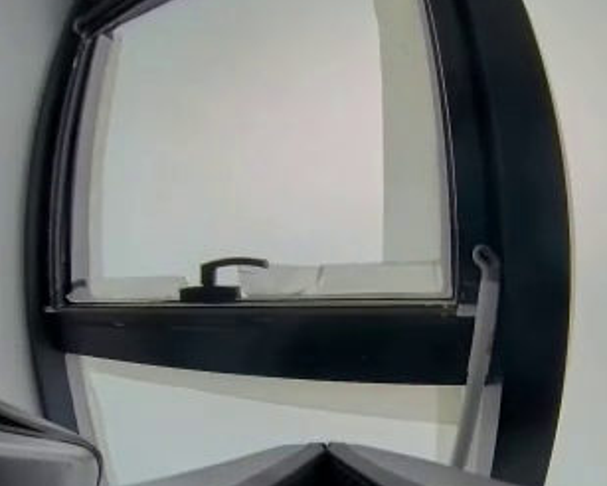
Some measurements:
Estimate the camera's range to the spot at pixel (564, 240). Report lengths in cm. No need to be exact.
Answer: Roughly 25 cm.
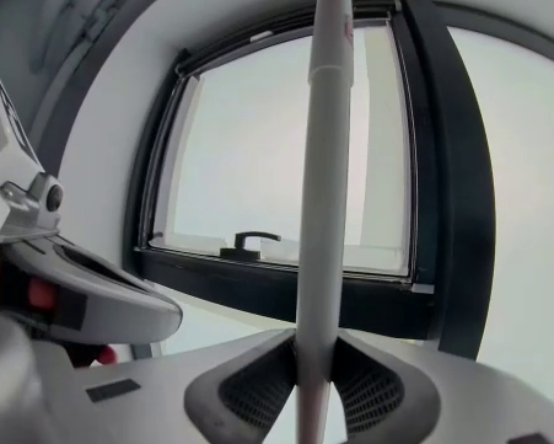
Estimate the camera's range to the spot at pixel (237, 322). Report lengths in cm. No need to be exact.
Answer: Roughly 46 cm.
